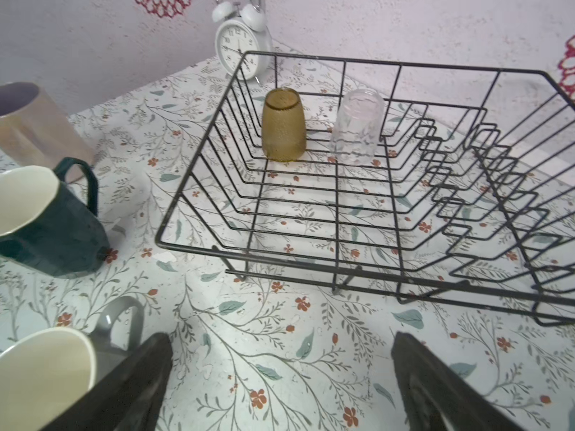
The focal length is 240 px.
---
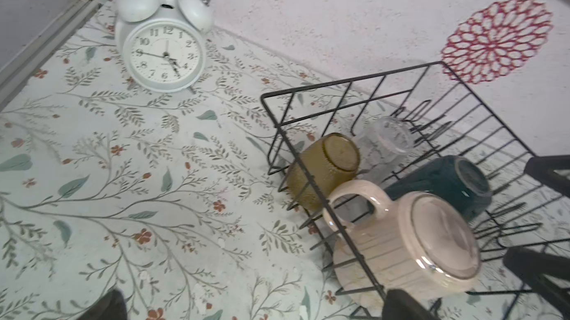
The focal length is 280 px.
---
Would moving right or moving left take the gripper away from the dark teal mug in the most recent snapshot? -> Left
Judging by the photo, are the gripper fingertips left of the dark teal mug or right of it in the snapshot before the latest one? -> Right
